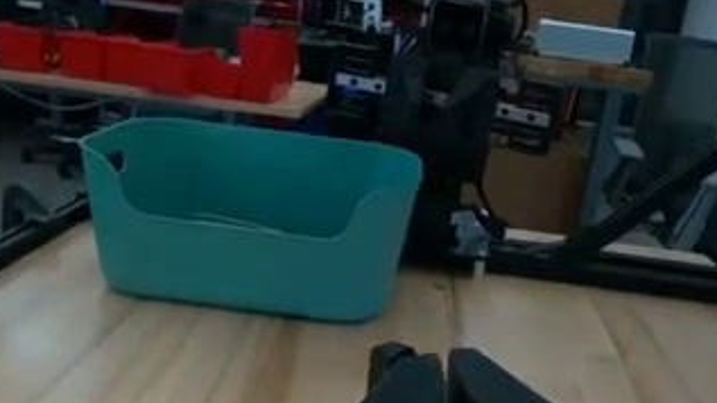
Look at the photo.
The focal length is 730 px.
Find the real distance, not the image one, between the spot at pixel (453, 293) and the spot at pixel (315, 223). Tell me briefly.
The spot at pixel (453, 293) and the spot at pixel (315, 223) are 6.0 inches apart.

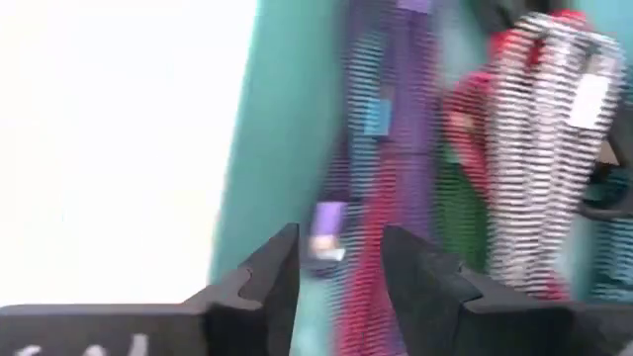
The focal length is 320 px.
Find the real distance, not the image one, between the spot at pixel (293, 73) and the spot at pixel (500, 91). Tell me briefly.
The spot at pixel (293, 73) and the spot at pixel (500, 91) are 3.6 inches apart.

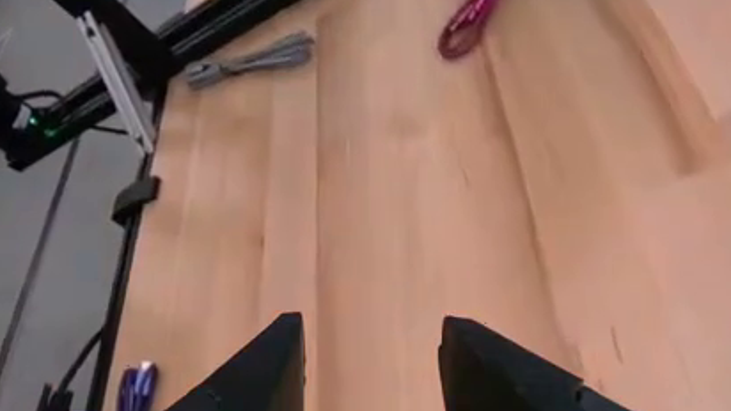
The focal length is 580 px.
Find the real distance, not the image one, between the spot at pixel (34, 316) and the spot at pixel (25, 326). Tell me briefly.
The spot at pixel (34, 316) and the spot at pixel (25, 326) are 2.2 inches apart.

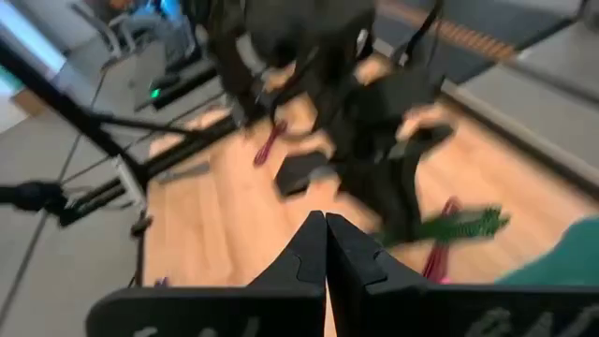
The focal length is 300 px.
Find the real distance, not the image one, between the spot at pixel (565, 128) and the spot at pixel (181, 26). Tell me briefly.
The spot at pixel (565, 128) and the spot at pixel (181, 26) are 74.9 inches apart.

